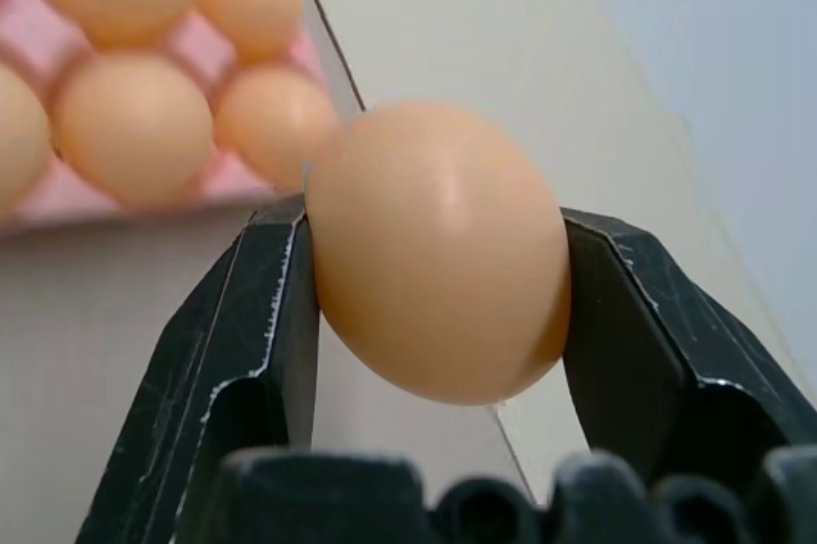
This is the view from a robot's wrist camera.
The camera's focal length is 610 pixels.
How far from the camera would you say the egg is?
A. 79 millimetres B. 20 millimetres C. 10 millimetres D. 40 millimetres
Answer: A
Could you tell me the width of the egg?
A. 12 millimetres B. 21 millimetres C. 36 millimetres D. 7 millimetres
Answer: C
